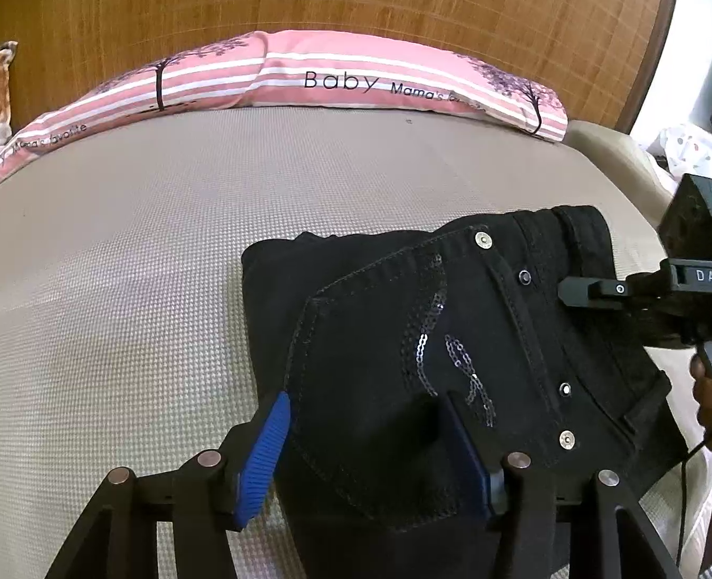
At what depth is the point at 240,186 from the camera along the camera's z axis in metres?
0.258

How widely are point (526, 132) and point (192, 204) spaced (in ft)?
1.776

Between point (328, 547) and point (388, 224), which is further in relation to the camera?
point (388, 224)

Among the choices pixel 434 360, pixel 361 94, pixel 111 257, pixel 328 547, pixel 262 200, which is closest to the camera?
pixel 328 547

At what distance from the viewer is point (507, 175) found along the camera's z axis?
0.354 meters

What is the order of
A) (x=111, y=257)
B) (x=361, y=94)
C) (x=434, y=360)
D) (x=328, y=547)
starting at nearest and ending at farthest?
(x=328, y=547)
(x=434, y=360)
(x=111, y=257)
(x=361, y=94)

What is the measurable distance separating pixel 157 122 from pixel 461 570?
51.1 cm

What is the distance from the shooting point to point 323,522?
10.0 cm

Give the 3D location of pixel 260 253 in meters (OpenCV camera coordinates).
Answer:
(-0.054, -0.021, 0.178)

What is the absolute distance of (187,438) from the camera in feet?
0.440

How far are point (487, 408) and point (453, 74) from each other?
1.526ft

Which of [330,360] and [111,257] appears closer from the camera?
[330,360]

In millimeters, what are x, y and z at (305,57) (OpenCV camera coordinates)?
(-65, -296, 332)

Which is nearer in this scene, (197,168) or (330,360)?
(330,360)

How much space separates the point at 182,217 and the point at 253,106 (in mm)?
234

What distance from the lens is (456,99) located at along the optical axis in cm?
40.8

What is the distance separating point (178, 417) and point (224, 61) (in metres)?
0.402

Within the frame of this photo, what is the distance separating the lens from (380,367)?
12.5 cm

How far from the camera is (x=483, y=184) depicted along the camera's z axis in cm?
32.4

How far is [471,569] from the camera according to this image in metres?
0.086

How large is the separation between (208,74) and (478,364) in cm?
42.9

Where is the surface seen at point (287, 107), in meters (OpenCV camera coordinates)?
(-0.091, -0.242, 0.376)

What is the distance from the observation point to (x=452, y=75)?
0.389 metres
